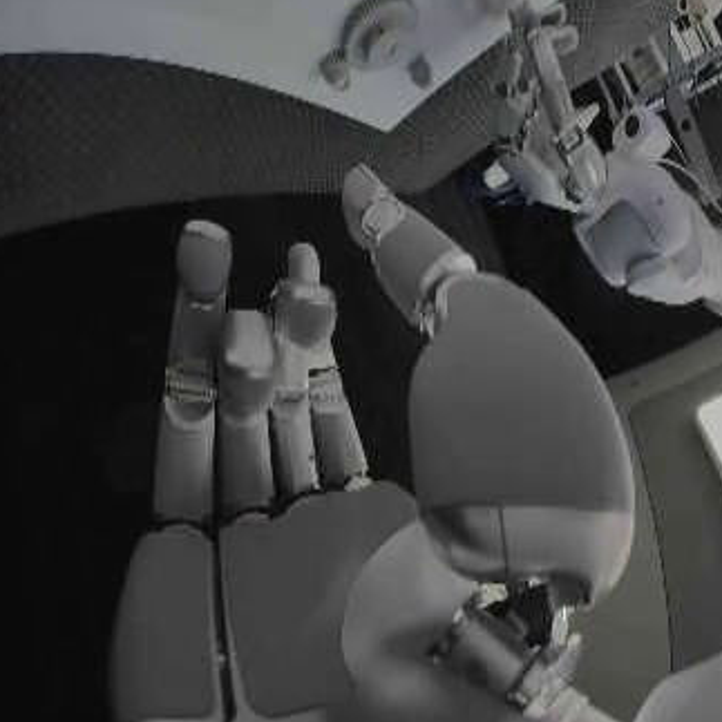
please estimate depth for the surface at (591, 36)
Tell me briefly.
About 9.8 in from the camera.

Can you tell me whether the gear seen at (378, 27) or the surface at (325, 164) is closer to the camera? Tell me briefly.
Closer: the gear seen at (378, 27)

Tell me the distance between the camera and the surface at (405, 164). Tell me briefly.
18.6 in.

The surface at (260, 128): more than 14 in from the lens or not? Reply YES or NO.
NO

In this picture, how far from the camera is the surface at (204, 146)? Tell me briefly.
Maybe 7.8 in.

